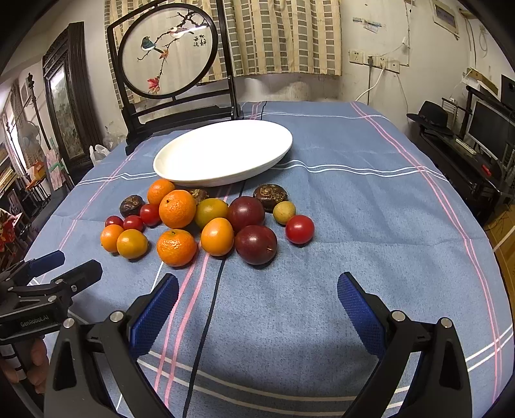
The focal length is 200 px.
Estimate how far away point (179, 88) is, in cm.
42.3
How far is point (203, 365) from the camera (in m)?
0.123
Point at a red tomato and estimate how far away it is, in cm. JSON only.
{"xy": [299, 227], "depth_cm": 19.3}
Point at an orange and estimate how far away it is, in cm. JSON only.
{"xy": [176, 247], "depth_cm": 18.3}
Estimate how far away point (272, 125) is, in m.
0.381
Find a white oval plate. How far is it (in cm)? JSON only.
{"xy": [231, 151], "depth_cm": 36.4}
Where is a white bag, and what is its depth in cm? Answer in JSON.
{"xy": [97, 154], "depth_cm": 93.6}
